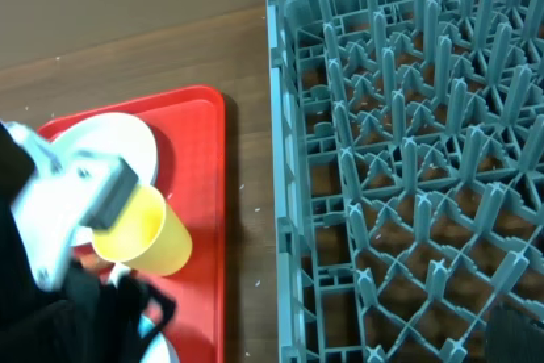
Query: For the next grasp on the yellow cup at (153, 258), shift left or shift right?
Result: Looks like left.
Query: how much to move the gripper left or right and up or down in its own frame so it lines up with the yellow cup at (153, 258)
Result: It's 4.7 inches left and 6.5 inches down.
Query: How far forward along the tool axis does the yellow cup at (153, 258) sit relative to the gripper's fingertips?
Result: 9.8 inches in the pointing direction.
